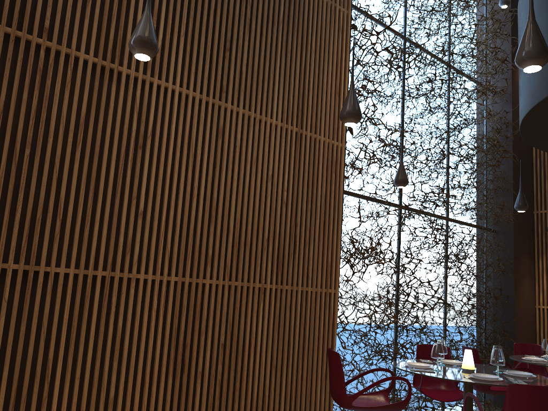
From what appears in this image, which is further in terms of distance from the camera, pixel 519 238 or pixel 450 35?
pixel 519 238

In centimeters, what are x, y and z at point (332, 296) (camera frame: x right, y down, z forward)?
(73, 98, 595)

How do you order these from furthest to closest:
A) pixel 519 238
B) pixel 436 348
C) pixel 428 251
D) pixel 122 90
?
pixel 519 238
pixel 428 251
pixel 436 348
pixel 122 90

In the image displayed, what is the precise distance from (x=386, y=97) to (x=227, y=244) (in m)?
4.18

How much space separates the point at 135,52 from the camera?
309 centimetres

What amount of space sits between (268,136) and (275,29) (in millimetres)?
1337

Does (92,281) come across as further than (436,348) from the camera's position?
No

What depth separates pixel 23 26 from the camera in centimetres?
398

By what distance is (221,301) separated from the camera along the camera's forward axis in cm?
501

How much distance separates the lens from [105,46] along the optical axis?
175 inches

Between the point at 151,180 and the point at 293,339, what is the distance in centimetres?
248

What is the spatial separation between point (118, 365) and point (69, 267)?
39.1 inches

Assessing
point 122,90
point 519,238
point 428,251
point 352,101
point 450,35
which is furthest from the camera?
point 519,238

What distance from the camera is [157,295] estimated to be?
178 inches

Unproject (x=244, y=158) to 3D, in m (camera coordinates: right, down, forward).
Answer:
(-0.33, -0.66, 5.27)

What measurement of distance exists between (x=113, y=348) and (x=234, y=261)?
1488 mm

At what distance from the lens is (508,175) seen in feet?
31.0

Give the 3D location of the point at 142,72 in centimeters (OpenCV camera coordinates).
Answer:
(-128, -141, 460)

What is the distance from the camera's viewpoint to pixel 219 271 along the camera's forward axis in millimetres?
4988

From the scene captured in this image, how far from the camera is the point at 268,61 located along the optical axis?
5.61 metres

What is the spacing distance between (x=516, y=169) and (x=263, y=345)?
22.8 ft

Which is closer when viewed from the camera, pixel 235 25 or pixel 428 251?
pixel 235 25

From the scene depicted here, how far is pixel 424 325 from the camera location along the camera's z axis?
7272mm
